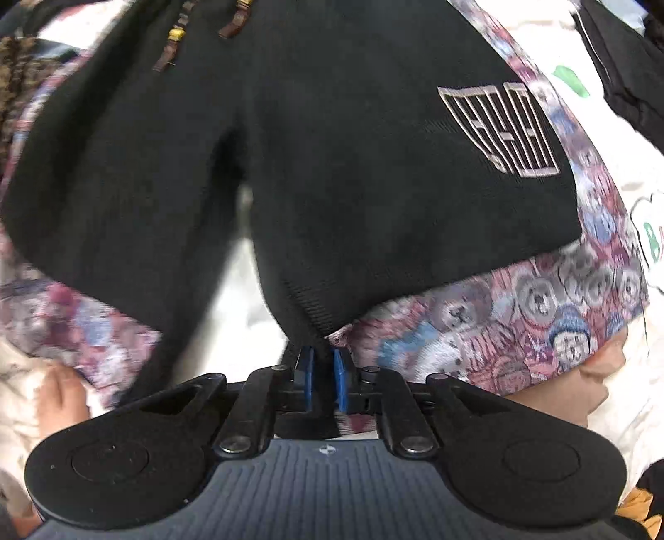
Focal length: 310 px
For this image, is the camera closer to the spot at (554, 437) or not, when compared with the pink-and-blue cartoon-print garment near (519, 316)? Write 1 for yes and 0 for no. 1
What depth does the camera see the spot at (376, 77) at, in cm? Approximately 18.8 cm.
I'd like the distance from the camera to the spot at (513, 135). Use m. Approximately 0.177 m.
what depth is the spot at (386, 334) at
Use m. Approximately 0.173 m.
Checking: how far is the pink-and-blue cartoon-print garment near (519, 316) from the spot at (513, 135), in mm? Approximately 130 mm.
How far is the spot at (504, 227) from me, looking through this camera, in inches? Approximately 6.4 in.
